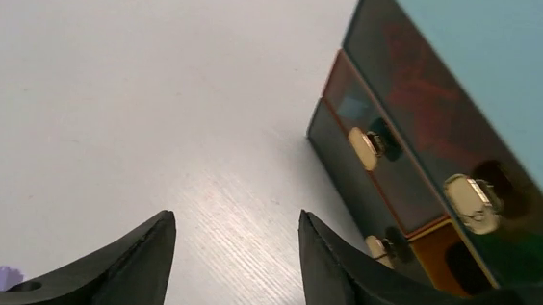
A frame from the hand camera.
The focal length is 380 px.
To set a cup at the far right of the pair in the image, next to which object should it go, the tan handle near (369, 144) or the knob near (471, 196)?
the knob
Is the knob inside a full-height crop that spans from the image's left edge to the gripper?
no
If someone crossed the tan handle over to the gripper's opposite side, would it move right or left as seen by the camera?
left
